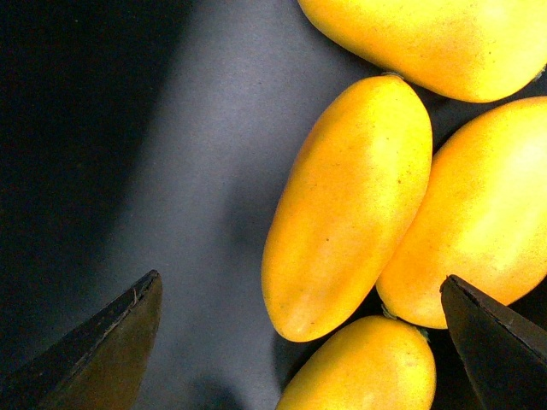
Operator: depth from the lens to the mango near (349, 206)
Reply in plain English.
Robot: The mango near (349, 206) lies at roughly 0.121 m from the camera.
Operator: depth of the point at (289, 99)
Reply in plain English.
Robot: The point at (289, 99) lies at roughly 0.167 m from the camera.
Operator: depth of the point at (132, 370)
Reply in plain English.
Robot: The point at (132, 370) lies at roughly 0.083 m from the camera.
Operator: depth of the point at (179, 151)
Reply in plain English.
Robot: The point at (179, 151) lies at roughly 0.177 m from the camera.
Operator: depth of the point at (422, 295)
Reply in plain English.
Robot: The point at (422, 295) lies at roughly 0.141 m from the camera.
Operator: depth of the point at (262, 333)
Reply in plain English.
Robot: The point at (262, 333) lies at roughly 0.195 m from the camera.
